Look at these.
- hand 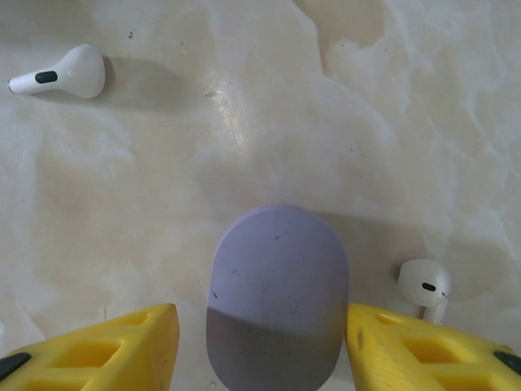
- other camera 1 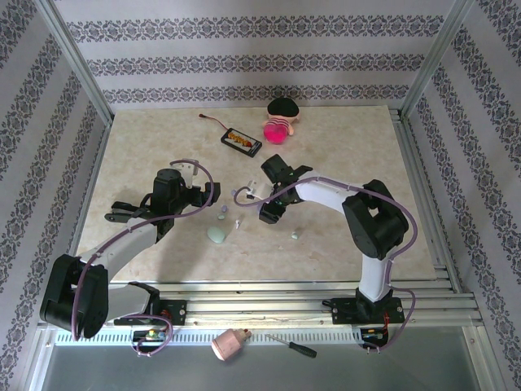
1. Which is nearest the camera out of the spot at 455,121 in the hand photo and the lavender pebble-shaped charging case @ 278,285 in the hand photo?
The lavender pebble-shaped charging case @ 278,285 in the hand photo
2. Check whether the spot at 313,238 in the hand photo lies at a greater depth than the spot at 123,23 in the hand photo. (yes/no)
No
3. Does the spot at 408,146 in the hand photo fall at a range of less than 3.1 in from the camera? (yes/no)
No
